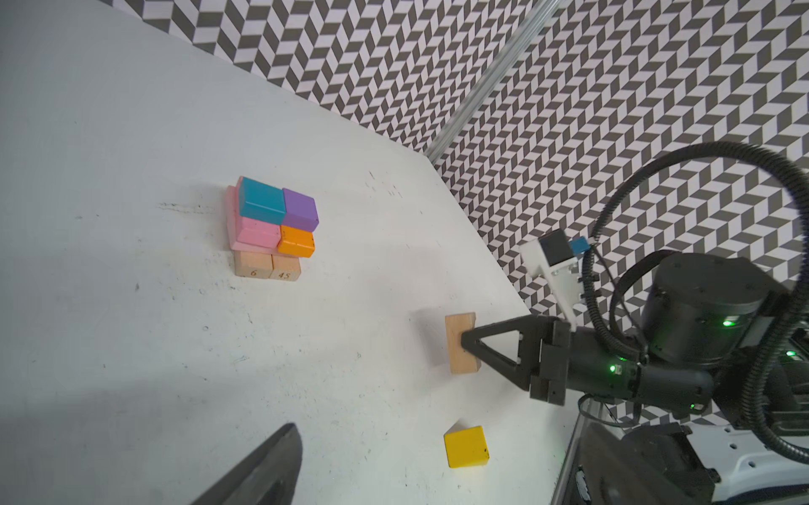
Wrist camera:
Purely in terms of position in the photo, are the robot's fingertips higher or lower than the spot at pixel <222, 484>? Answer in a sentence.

The robot's fingertips are higher in the photo.

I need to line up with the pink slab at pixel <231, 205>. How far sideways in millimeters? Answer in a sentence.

In the left-right direction, the pink slab at pixel <231, 205> is displaced from the claw by 175 mm to the left.

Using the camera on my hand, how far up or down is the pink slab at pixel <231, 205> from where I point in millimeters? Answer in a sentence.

In the tool frame, the up-or-down offset from the tool line to the pink slab at pixel <231, 205> is 27 mm up.

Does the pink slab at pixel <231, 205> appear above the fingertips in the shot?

Yes.

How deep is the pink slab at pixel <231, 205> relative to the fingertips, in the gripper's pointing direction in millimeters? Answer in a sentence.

Along the tool axis, the pink slab at pixel <231, 205> sits beyond the tool tip by 186 mm.

